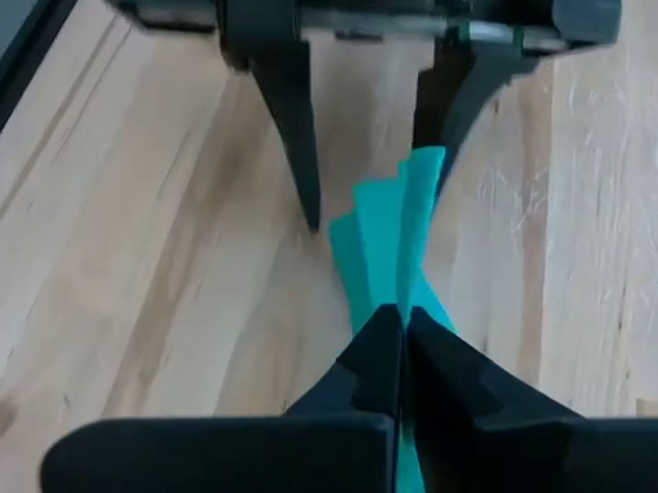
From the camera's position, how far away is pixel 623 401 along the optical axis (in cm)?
18.5

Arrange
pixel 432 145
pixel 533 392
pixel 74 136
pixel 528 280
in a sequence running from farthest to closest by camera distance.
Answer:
pixel 74 136 > pixel 528 280 > pixel 432 145 > pixel 533 392

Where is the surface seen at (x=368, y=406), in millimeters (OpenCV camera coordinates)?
(5, 22, 60)

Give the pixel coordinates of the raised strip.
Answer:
(403, 280)

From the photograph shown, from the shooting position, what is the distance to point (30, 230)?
0.700 ft

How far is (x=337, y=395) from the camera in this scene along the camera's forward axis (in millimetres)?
63

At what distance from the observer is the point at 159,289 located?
20.4 cm

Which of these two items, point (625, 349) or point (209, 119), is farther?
point (209, 119)

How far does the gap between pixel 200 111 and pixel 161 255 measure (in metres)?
0.080

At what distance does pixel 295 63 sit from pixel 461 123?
68mm

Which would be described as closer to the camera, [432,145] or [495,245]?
[432,145]

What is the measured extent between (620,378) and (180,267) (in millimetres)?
205

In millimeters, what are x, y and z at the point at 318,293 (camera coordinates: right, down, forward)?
(-4, 22, 203)

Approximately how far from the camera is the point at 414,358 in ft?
0.278

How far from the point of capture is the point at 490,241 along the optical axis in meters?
0.212

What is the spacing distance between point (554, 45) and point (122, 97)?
20.8 centimetres

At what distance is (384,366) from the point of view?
0.240 ft

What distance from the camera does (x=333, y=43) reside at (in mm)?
254
